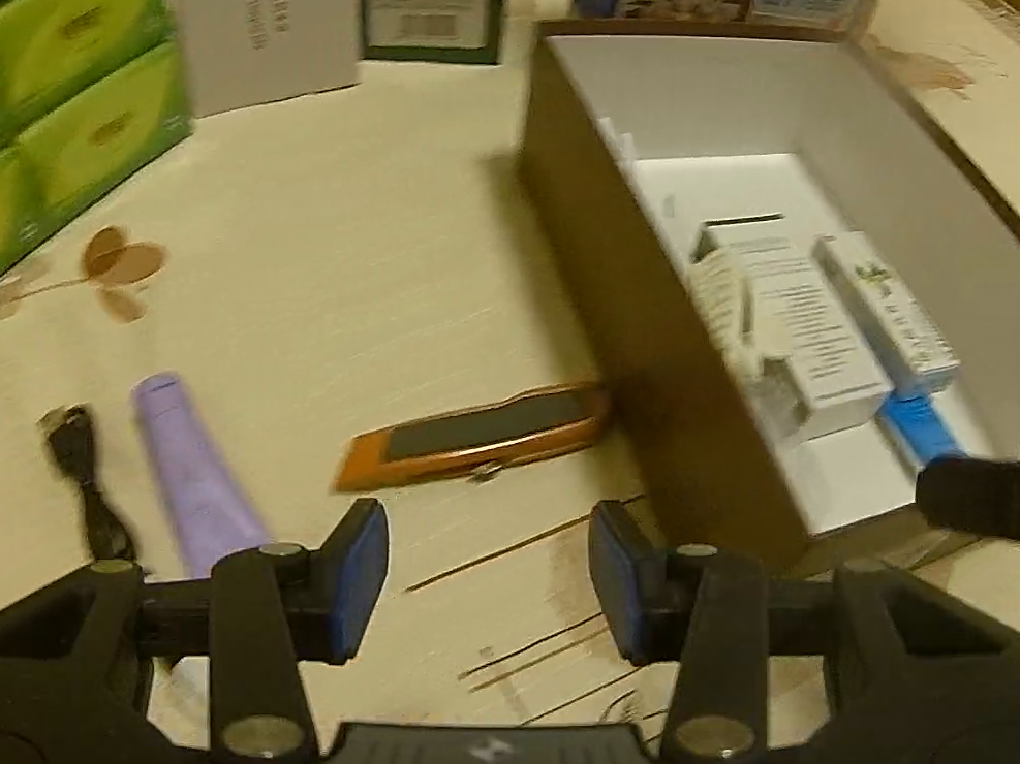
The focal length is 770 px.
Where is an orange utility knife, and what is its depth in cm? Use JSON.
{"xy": [536, 424], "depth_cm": 37.3}
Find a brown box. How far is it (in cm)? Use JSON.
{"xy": [656, 127], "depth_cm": 52.1}
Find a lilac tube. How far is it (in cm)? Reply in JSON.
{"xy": [214, 522], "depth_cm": 33.0}
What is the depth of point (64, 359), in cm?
39.0
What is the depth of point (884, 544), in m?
0.266
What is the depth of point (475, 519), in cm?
35.7
